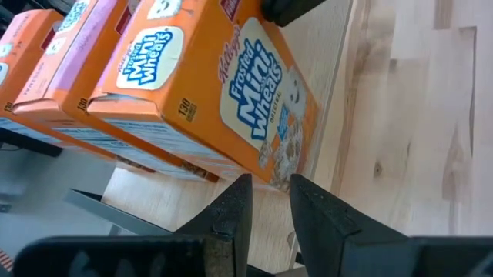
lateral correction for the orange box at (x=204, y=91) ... left
